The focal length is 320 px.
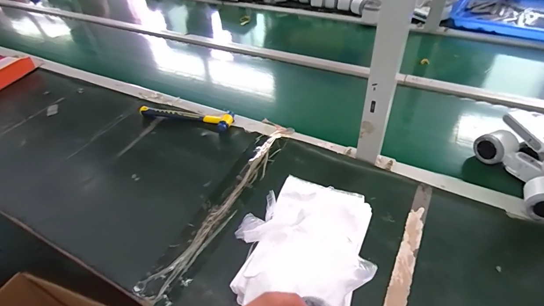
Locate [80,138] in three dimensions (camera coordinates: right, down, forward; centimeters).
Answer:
(-45.8, -3.5, 75.5)

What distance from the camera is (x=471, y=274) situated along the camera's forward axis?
466 millimetres

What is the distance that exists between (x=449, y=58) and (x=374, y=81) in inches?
35.25

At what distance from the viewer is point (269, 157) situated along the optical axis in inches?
25.68

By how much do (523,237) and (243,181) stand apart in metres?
0.476

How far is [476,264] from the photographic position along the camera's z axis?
1.560 feet

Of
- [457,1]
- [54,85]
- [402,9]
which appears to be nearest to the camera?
[402,9]

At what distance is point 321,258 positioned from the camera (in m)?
0.453

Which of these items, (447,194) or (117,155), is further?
(117,155)

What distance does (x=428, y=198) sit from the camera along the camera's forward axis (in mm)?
563

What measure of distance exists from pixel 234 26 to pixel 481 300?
137.0 cm

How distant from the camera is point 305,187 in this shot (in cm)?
52.9

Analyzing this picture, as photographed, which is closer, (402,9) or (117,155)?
(402,9)

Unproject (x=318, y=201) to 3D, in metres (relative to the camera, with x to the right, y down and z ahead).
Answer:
(0.076, 0.079, 0.516)

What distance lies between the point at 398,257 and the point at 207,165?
404 millimetres

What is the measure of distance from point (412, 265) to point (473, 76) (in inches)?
44.94

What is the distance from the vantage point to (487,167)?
62.3 centimetres

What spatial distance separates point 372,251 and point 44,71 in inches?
43.73

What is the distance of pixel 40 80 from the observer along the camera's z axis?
980 mm

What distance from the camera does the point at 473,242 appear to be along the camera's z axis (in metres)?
0.502

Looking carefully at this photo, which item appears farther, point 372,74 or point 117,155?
point 117,155

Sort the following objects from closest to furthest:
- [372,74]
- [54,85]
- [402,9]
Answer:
[402,9] → [372,74] → [54,85]

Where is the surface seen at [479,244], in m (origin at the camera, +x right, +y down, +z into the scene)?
(0.327, 0.144, 0.498)
